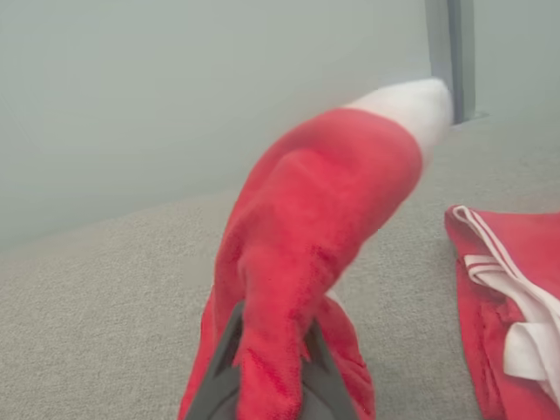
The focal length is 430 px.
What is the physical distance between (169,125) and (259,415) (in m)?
0.735

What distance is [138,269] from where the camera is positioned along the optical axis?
0.378m

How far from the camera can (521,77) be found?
70.7 centimetres

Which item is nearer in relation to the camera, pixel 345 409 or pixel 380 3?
pixel 345 409

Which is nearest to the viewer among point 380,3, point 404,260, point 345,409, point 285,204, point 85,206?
point 345,409

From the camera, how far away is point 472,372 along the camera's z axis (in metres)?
0.205

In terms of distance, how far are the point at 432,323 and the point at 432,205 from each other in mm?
118

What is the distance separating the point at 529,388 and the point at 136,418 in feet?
0.680

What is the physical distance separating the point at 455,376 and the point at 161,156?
2.200ft

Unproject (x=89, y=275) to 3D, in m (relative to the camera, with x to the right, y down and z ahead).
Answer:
(-0.182, 0.063, 0.399)

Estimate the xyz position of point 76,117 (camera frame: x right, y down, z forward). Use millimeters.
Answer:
(-347, -156, 744)

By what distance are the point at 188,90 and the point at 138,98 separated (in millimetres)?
85

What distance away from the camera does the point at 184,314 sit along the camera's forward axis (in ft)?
0.987

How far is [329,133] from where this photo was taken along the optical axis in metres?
0.099

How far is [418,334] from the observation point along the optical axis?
0.764ft

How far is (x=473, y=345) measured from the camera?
216 millimetres

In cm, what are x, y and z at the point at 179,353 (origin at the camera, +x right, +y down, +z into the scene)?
(-6.6, 9.4, 26.9)

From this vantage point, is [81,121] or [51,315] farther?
[81,121]

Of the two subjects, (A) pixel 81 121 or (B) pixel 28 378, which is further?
(A) pixel 81 121

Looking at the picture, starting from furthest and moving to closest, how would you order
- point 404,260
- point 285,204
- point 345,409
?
point 404,260 > point 285,204 > point 345,409

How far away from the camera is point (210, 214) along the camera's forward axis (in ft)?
1.408

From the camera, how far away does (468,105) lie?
2.392 feet

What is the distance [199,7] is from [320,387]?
0.689m
